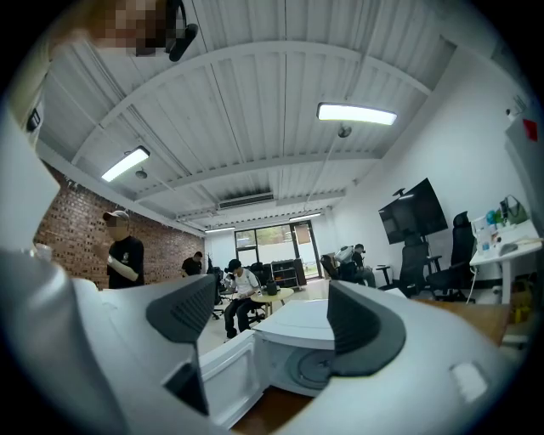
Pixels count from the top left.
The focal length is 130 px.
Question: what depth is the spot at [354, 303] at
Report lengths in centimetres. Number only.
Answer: 4.9

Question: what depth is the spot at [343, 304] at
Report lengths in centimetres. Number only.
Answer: 5.7

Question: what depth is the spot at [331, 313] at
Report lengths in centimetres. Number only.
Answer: 6.6

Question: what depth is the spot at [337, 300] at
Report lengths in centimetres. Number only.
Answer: 6.3

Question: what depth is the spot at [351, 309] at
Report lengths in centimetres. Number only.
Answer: 5.0

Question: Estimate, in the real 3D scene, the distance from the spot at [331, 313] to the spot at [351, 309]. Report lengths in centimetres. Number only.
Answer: 2.3

